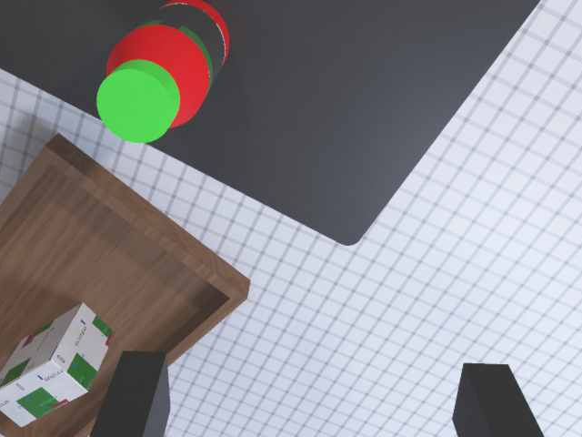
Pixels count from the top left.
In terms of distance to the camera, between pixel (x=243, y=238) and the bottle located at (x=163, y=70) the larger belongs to pixel (x=243, y=238).
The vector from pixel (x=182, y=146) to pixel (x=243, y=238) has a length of 72 millimetres.
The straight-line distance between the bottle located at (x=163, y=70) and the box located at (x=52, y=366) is 224 millimetres.
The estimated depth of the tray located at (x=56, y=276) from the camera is 405 millimetres.
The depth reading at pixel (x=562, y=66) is 321 millimetres.
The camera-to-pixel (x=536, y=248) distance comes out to 377 millimetres.
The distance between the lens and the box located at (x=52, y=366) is 368 millimetres.
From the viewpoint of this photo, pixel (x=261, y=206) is 373 millimetres away.
